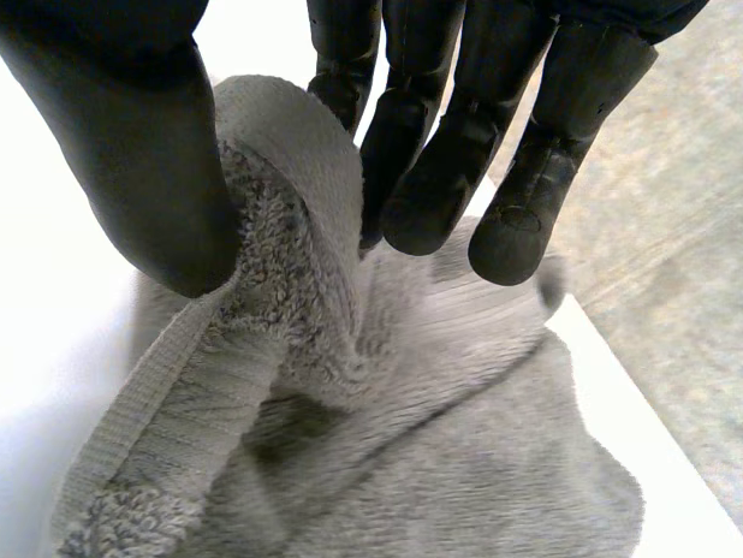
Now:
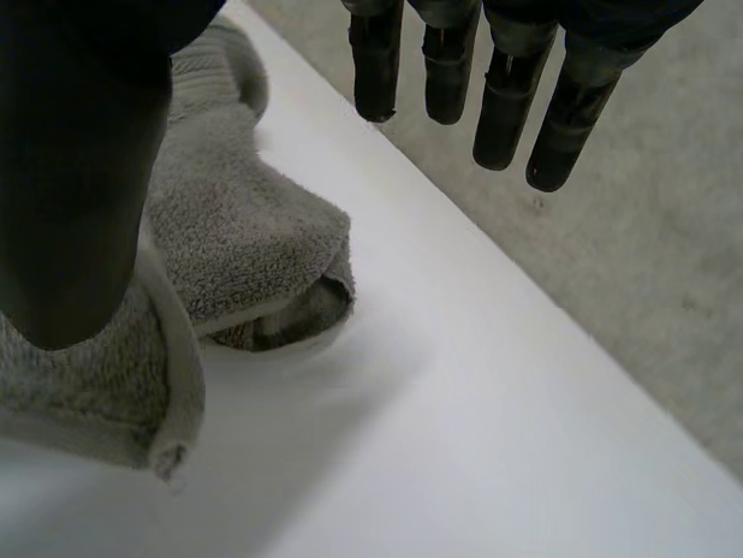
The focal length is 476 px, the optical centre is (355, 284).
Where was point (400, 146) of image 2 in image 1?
[590, 314]
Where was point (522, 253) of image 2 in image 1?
[716, 476]
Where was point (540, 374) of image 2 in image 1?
out of view
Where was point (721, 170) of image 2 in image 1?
out of view
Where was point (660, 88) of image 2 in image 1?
out of view
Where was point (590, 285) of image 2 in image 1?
out of view
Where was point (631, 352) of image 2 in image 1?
out of view
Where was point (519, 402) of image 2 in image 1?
out of view
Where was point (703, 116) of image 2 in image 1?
out of view
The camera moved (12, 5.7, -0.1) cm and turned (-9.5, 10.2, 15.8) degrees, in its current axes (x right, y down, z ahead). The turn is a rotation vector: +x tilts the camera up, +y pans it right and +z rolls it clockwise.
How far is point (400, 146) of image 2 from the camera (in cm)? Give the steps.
Match in image 1: (590, 314)
Lens distortion: small
Without the rotation = (590, 314) rotated by (9.5, -10.2, -15.8) degrees = (484, 186)
Parallax in x = 484 − 400 = 84 px
Pixels from centre = 484 − 355 = 129 px
Depth = (focal length × move right − pixels from centre × move ahead) / parallax = (476 × 12 − 129 × (-0.1)) / 84 = (5712 − (-12.9)) / 84 = 5724.9 / 84 = 68.2 cm
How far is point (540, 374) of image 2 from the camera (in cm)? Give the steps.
Match in image 1: out of view, so can't triangulate
Estimated depth ≈ 51.6 cm
